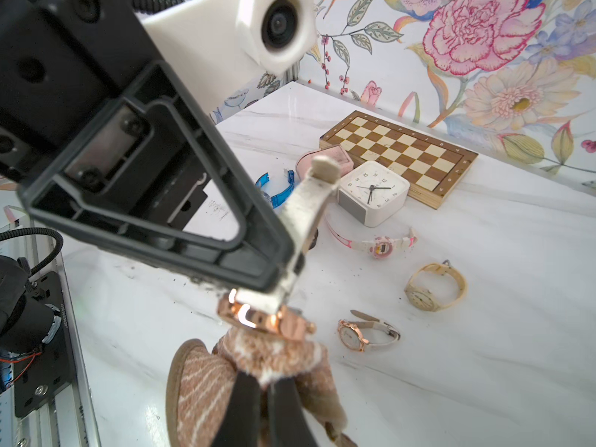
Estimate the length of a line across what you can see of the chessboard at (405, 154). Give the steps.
Actual size ≈ 24.4 cm
Edges: (341, 120), (457, 182)
Apparent size = √((457 - 341)² + (182 - 120)²) = 132 px
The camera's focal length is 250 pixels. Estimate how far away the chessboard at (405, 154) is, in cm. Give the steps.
Depth = focal length · actual size / apparent size = 250 · 24.4 / 132 = 46.2 cm
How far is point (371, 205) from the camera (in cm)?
38.6
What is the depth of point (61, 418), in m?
0.307
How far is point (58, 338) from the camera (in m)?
0.361
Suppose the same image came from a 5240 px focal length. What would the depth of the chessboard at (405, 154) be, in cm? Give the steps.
Depth = focal length · actual size / apparent size = 5240 · 24.4 / 132 = 968.6 cm
